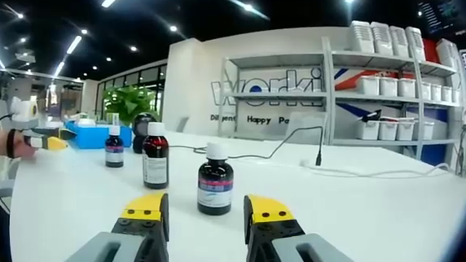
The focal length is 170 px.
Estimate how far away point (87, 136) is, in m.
0.464
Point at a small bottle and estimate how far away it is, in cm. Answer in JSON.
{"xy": [114, 146], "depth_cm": 34.5}
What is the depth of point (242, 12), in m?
2.766
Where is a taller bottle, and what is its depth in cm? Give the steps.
Location: (156, 155)
Opposite edges: (142, 155), (169, 155)
Size in the image = 169 - 142 = 27 px
Real size ~ 4.5 cm
Depth = focal length * real size / size in the image = 170 * 4.5 / 27 = 28.3 cm
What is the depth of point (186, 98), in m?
3.207
